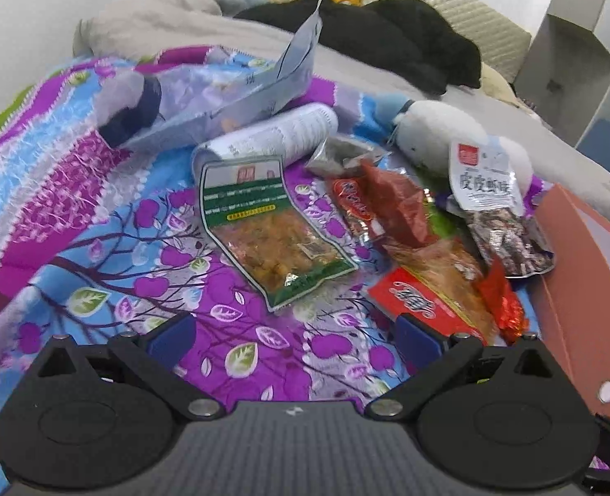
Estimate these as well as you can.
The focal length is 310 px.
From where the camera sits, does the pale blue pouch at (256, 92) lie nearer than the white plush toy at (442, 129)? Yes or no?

Yes

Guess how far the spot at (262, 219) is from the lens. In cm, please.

I'd say 26.4 cm.

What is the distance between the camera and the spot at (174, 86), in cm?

About 31.3 cm from the camera.

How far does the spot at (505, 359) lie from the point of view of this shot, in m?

Roughly 0.074 m from the viewpoint.

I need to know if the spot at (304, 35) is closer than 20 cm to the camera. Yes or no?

No

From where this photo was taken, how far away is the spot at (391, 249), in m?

Looks like 0.284 m.

